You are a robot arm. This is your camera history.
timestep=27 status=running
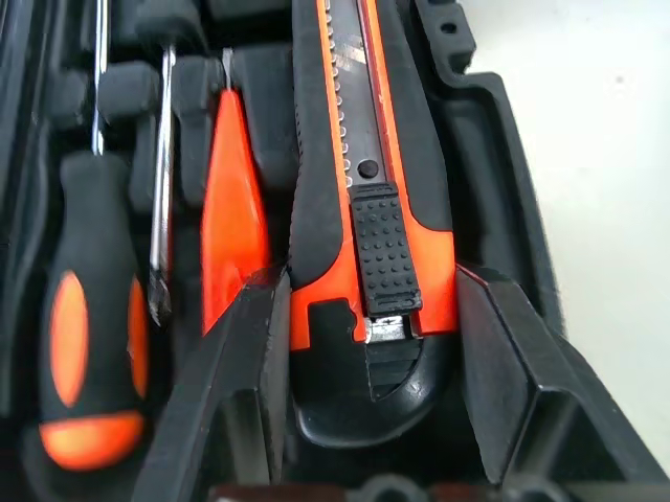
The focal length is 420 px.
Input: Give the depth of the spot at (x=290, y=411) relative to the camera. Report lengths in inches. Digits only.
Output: 3.4
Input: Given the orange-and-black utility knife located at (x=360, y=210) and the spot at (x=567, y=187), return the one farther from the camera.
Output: spot at (x=567, y=187)
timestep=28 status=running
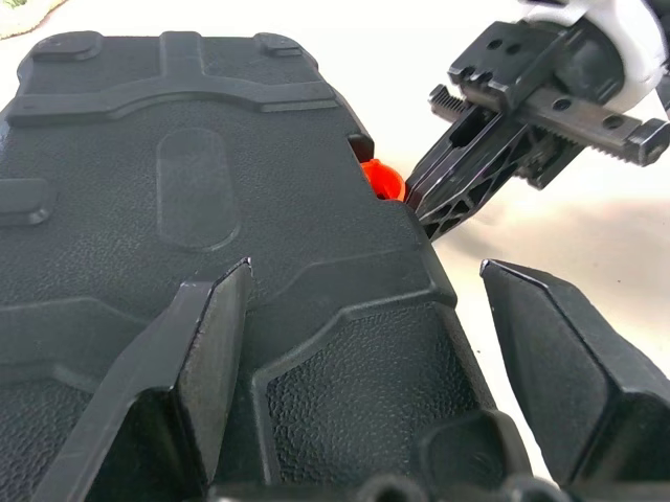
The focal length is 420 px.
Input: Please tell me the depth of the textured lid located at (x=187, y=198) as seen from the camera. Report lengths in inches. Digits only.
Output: 5.1
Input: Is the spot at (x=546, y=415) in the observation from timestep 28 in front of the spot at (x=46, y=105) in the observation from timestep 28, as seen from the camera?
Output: Yes.
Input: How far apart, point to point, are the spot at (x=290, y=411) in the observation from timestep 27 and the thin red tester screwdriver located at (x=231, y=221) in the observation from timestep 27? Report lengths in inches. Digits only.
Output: 1.9
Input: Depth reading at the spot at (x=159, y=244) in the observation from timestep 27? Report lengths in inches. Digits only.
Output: 4.2
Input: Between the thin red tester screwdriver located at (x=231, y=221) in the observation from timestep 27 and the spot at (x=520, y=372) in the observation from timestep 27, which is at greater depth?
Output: thin red tester screwdriver located at (x=231, y=221) in the observation from timestep 27
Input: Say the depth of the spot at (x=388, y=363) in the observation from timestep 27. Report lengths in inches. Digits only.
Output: 3.3
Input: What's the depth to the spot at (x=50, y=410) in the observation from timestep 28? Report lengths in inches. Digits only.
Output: 3.4
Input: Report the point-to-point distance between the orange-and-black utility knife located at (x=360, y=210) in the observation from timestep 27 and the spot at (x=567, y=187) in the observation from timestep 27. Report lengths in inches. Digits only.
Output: 2.7
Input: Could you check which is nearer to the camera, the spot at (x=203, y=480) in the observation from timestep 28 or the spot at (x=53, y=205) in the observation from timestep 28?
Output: spot at (x=203, y=480) in the observation from timestep 28
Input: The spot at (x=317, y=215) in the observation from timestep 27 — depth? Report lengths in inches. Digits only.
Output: 3.5
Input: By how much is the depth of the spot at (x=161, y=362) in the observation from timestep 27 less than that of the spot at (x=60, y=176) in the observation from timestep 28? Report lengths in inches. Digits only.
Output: 1.1
